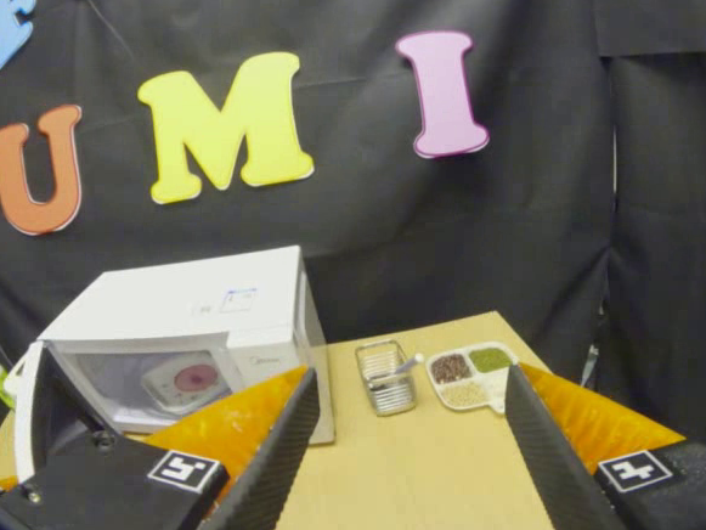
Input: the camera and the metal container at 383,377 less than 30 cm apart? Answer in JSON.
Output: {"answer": false}
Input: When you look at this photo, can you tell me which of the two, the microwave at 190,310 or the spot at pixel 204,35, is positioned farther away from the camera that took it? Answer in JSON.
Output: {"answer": "spot at pixel 204,35"}
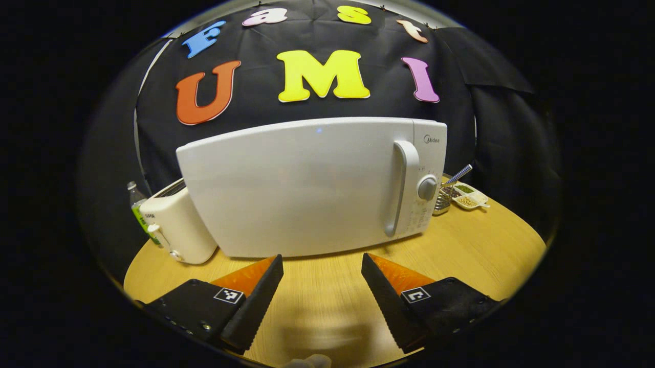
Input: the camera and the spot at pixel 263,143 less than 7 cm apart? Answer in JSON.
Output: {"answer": false}
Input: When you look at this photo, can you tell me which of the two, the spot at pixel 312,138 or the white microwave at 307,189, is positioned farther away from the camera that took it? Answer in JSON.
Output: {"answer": "white microwave at 307,189"}
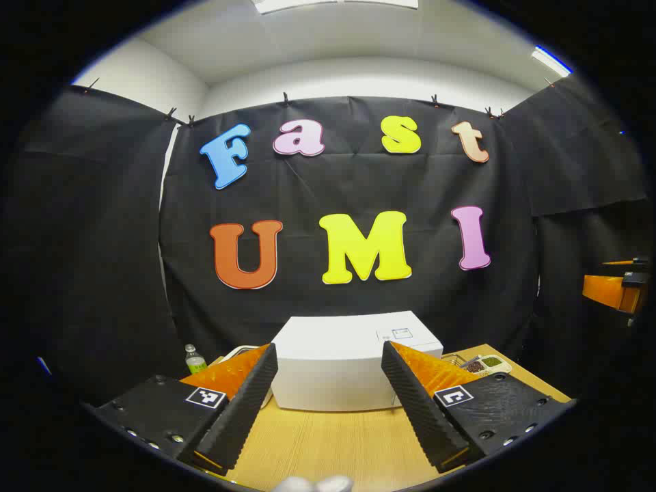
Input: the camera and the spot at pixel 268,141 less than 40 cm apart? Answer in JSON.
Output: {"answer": false}
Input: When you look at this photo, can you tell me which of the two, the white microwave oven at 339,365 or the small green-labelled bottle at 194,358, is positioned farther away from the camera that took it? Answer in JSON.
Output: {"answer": "small green-labelled bottle"}
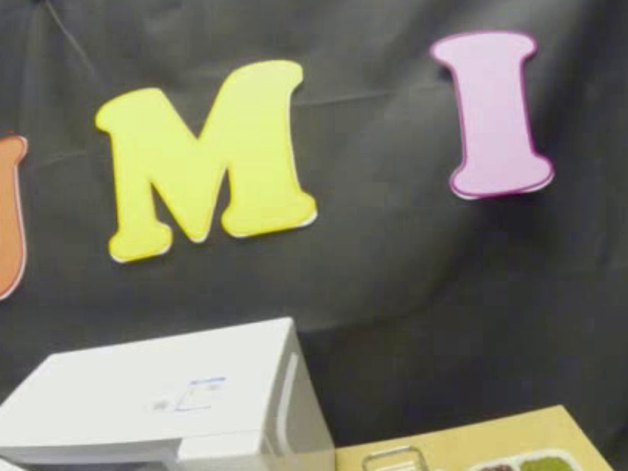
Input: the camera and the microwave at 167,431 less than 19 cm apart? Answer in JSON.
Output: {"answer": false}
